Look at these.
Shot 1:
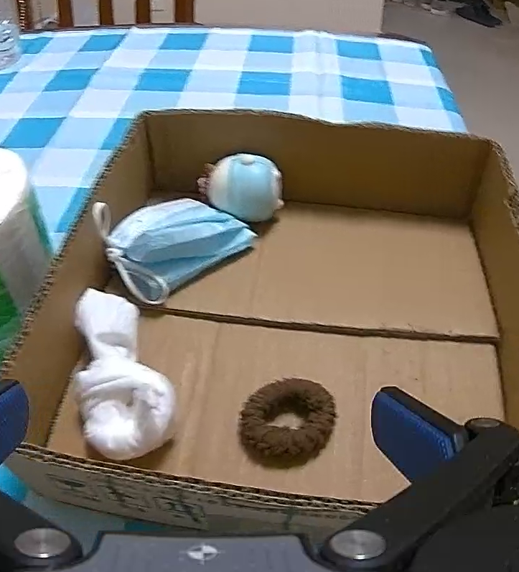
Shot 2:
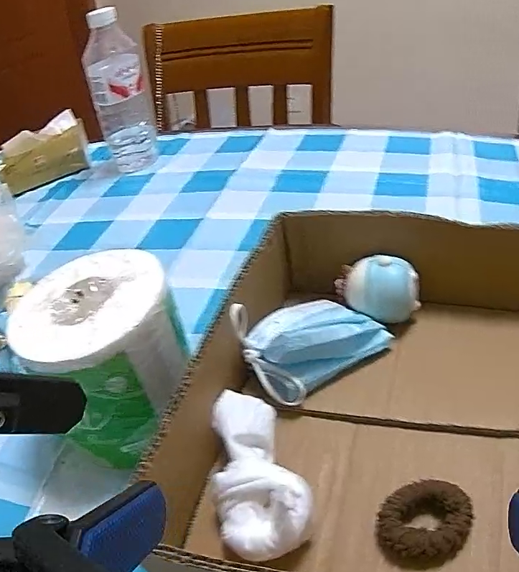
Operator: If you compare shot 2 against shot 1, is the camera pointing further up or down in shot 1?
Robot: Down.
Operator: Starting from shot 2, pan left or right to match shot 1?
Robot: Right.
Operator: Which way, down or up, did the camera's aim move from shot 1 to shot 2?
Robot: Up.
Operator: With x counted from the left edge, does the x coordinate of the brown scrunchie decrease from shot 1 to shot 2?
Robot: No.
